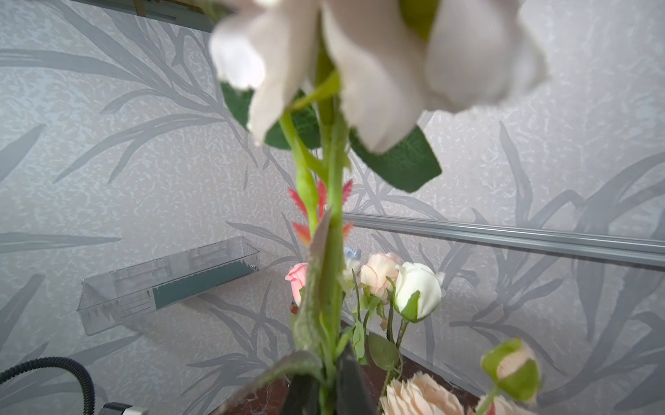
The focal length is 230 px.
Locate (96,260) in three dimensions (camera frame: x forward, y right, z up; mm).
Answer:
(519, -505, -106)

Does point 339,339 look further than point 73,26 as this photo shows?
No

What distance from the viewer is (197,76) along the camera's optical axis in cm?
62.6

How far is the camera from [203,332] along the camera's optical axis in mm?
669

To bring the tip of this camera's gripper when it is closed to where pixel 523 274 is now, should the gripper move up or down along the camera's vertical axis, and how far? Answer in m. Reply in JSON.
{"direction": "down", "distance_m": 0.076}

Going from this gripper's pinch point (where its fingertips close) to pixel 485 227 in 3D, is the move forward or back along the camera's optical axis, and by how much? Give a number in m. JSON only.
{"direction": "forward", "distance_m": 0.402}

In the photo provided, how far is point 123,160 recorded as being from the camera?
539 mm

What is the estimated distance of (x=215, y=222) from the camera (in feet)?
2.225

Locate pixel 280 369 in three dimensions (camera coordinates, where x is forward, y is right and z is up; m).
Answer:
(0.077, -0.014, -0.050)

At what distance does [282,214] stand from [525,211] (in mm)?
650

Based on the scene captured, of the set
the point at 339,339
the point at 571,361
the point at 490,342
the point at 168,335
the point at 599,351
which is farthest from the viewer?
the point at 168,335

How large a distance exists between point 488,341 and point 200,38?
1.028 meters

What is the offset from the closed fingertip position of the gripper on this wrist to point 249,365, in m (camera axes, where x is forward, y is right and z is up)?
(0.669, -0.239, -0.427)

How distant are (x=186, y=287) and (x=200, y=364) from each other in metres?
0.253

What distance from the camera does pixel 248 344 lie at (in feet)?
2.485

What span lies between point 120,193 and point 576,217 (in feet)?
3.014

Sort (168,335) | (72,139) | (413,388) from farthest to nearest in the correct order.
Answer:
(168,335) > (72,139) > (413,388)

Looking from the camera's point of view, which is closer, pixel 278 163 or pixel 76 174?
pixel 76 174

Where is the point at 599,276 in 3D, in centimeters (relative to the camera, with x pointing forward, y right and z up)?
(40.2, 47.5, -10.8)

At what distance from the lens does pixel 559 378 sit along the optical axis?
0.469m

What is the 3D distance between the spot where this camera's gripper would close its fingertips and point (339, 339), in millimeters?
12

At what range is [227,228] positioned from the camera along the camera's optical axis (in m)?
0.699

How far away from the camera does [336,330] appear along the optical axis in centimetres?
8.2

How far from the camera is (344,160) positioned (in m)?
0.075

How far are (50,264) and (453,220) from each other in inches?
34.50

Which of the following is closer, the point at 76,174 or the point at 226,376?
the point at 76,174

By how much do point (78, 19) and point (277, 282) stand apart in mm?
774
